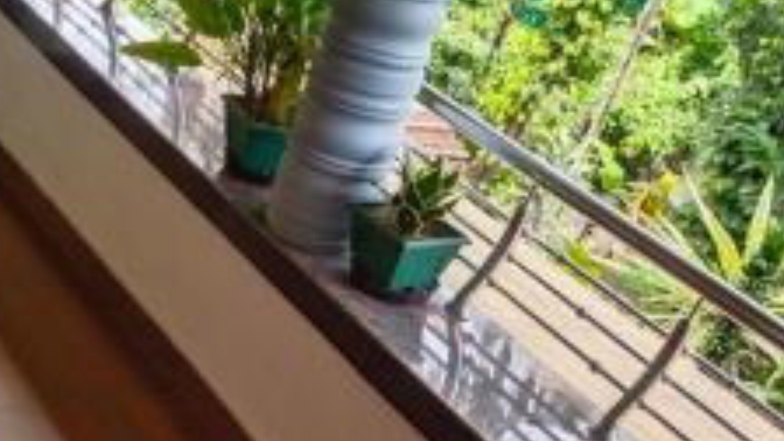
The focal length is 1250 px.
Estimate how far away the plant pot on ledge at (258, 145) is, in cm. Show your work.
Endpoints: (245, 100), (246, 184)
Real span ≈ 20.9 cm
Apparent span = √((246 − 245)² + (184 − 100)²) = 84 px
Distance = focal length × real span / apparent span = 1250 × 20.9 / 84 = 311.0 cm
